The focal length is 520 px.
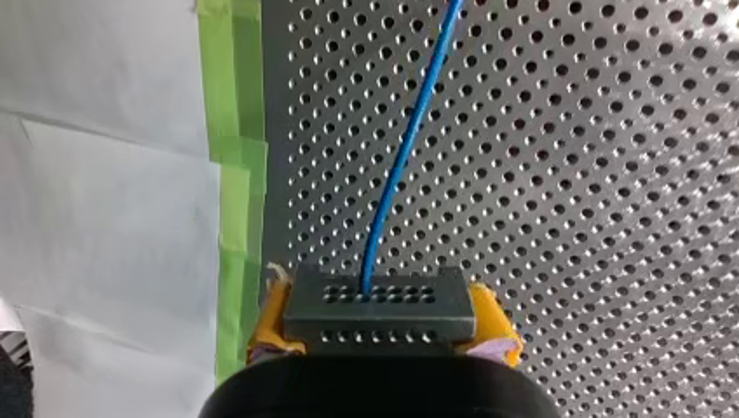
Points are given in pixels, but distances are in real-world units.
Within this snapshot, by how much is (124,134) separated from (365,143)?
0.702ft

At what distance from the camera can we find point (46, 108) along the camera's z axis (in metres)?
0.47

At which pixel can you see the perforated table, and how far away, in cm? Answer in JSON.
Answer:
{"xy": [565, 175], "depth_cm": 38.2}

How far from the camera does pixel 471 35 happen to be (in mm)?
357

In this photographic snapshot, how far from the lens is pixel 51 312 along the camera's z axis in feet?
1.98

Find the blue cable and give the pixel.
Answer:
(405,147)

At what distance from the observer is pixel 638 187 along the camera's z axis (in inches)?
14.72

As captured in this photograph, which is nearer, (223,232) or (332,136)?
(332,136)

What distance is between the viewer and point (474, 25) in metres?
0.35

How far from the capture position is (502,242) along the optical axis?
41.4 centimetres

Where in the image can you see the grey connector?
(379, 305)

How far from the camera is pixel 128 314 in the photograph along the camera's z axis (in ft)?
1.83

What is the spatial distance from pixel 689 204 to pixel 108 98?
46.0cm

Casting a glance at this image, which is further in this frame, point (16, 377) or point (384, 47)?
point (16, 377)

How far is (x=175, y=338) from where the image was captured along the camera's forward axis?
548 mm

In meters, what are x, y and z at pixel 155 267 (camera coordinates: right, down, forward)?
(-0.211, 0.043, 0.515)

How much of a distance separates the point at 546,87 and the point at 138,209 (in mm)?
369

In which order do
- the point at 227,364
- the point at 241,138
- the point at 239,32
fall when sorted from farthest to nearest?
the point at 227,364 → the point at 241,138 → the point at 239,32

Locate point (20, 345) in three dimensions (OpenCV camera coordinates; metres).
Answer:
(-0.437, 0.152, 0.653)
